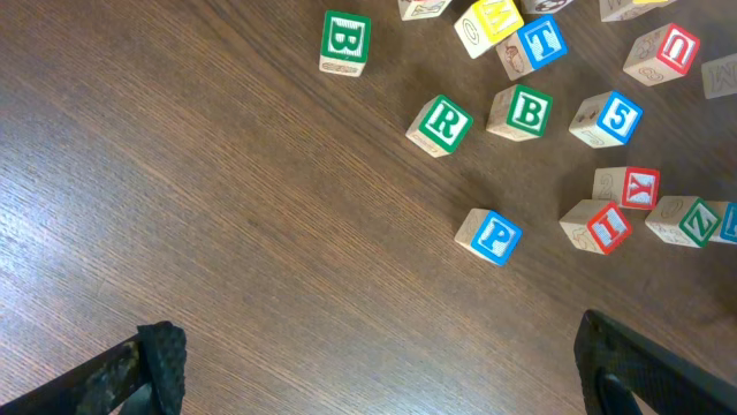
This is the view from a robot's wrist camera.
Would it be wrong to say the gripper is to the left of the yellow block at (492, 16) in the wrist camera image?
no
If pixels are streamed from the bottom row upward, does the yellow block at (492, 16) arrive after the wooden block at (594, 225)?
yes
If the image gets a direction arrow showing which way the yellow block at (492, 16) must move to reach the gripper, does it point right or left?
left
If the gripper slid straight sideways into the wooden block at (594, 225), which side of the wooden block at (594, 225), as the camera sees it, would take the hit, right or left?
left
